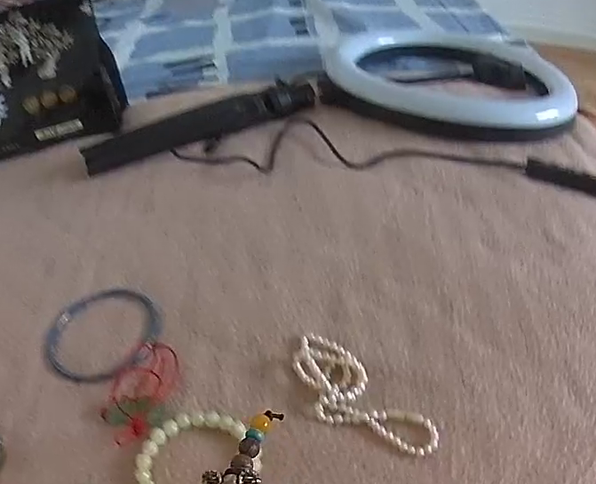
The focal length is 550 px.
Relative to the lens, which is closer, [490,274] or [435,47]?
[490,274]

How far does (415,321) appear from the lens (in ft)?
0.99

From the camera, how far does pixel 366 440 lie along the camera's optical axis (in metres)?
0.24

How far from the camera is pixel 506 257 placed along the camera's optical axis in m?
0.34

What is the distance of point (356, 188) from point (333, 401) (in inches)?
7.34

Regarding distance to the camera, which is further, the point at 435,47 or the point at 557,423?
the point at 435,47

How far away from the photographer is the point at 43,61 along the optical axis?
472 millimetres

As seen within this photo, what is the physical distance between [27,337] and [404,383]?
233mm

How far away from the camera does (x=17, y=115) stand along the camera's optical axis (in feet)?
1.59

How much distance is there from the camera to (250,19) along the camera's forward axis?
0.80 m

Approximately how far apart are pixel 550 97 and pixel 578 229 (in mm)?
171

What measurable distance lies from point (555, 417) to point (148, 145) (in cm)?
37.1

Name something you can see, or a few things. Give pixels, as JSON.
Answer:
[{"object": "pale bead bracelet", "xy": [192, 462]}]

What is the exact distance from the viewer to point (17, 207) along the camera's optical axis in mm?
435

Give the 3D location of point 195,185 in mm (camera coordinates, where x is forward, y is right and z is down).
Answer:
(423, -78, -46)

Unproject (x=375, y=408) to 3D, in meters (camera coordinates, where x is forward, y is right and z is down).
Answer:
(0.259, 0.039, 0.080)

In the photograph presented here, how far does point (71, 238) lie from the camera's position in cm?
38.9

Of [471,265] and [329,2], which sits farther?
[329,2]
